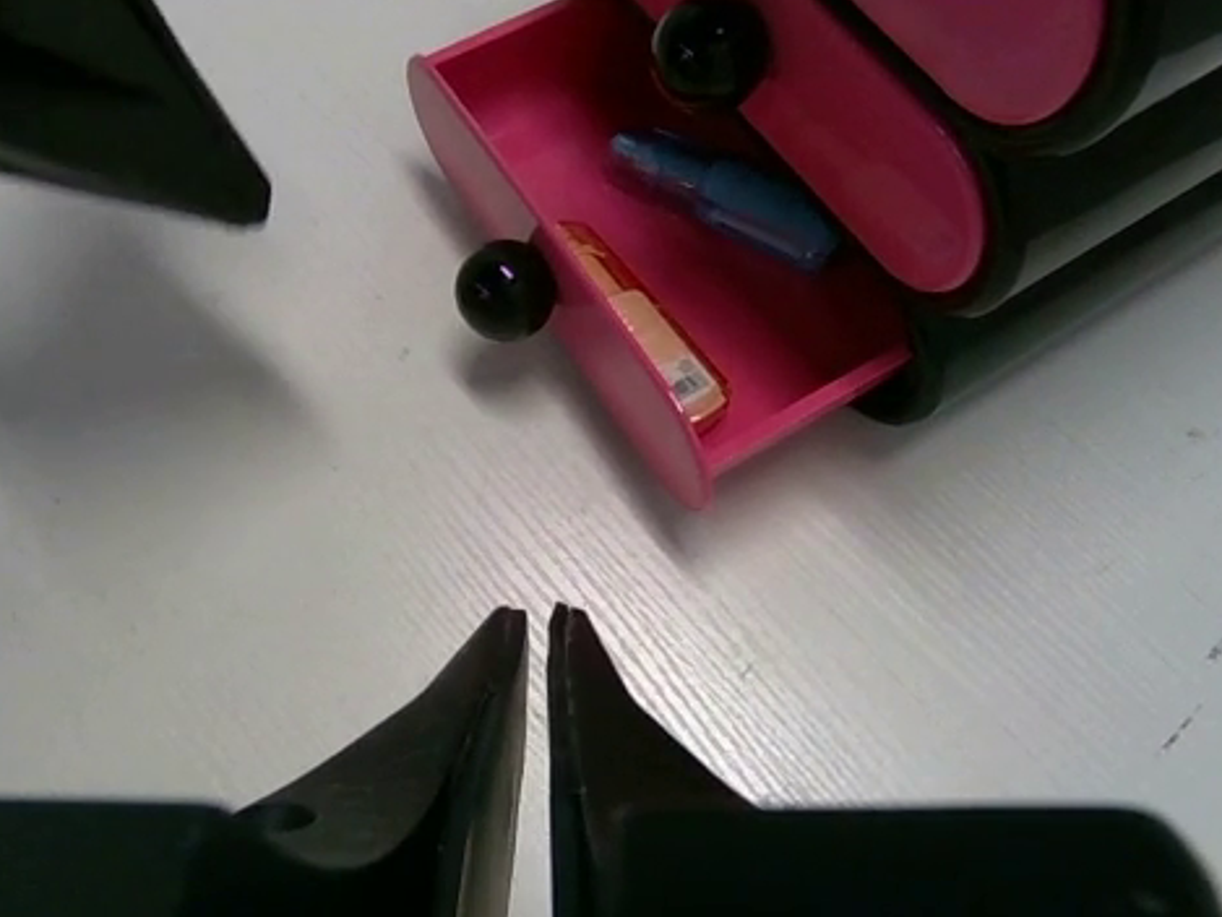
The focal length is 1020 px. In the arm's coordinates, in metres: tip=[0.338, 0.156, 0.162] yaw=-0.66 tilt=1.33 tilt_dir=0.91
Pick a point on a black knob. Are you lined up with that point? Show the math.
Black knob: at (509, 285)
Spot straight below the gripper: (553, 808)
Gap right in the image ≈ -0.015 m
Gap up in the image ≈ 0.142 m
Image right, in the arm's axes = (cos(yaw), sin(yaw)) = (cos(-0.66), sin(-0.66)) = (0.790, -0.613)
Image up, in the arm's axes = (-sin(yaw), cos(yaw)) = (0.613, 0.790)
Move = gap right · image right + gap up · image up = -0.015 · (0.790, -0.613) + 0.142 · (0.613, 0.790) = (0.075, 0.121) m
Goal = tip + move = (0.338, 0.156) + (0.075, 0.121) = (0.413, 0.277) m
Distance to move = √(0.075² + 0.121²) = 0.142 m
Lined up (within 0.02 m)? 0.142 ≥ 0.02, so no
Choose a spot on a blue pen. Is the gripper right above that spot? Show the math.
Blue pen: at (746, 204)
Spot straight below the gripper: (553, 808)
Gap right in the image ≈ 0.060 m
Gap up in the image ≈ 0.184 m
Image right, in the arm's axes = (cos(yaw), sin(yaw)) = (cos(-0.66), sin(-0.66)) = (0.790, -0.613)
Image up, in the arm's axes = (-sin(yaw), cos(yaw)) = (0.613, 0.790)
Move = gap right · image right + gap up · image up = 0.060 · (0.790, -0.613) + 0.184 · (0.613, 0.790) = (0.160, 0.109) m
Goal = tip + move = (0.338, 0.156) + (0.160, 0.109) = (0.498, 0.265) m
Distance to move = √(0.160² + 0.109²) = 0.194 m
Lined up (within 0.02 m)? 0.194 ≥ 0.02, so no
